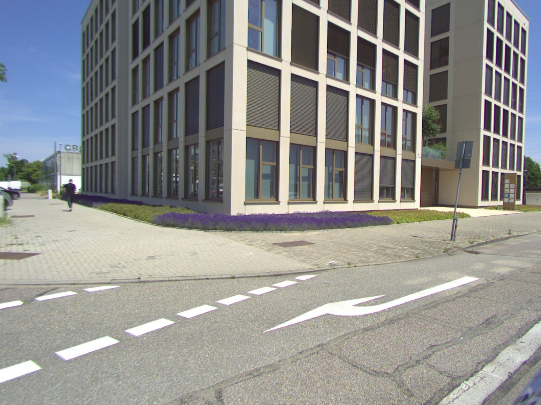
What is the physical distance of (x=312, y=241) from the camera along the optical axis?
34.7 ft

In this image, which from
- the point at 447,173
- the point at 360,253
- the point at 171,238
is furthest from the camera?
the point at 447,173

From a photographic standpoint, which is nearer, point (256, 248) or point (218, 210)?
point (256, 248)

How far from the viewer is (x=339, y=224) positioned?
13944mm

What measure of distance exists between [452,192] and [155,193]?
2970 cm

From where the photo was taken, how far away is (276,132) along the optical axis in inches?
669

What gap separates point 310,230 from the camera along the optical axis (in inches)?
507

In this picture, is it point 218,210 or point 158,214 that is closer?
point 158,214

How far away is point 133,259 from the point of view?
7792 mm

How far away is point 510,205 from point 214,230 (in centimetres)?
3203

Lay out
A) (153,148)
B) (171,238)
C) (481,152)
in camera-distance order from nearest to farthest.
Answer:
(171,238) < (153,148) < (481,152)

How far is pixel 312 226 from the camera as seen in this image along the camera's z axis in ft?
42.9

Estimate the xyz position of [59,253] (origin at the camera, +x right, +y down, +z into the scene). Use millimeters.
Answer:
(-4965, 1150, 8138)

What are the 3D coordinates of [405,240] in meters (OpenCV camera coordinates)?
(4.72, 1.28, 11.58)

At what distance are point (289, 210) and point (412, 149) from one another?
13.6m

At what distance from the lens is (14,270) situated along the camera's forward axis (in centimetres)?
671

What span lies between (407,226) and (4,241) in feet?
48.2

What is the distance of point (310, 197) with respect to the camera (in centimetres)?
1885

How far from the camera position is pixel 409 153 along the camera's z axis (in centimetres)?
2467

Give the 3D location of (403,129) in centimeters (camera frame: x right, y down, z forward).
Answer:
(966, -512, 2391)

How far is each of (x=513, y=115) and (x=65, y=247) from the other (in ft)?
150

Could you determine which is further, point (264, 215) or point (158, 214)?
point (264, 215)

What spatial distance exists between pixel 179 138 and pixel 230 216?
8303 mm
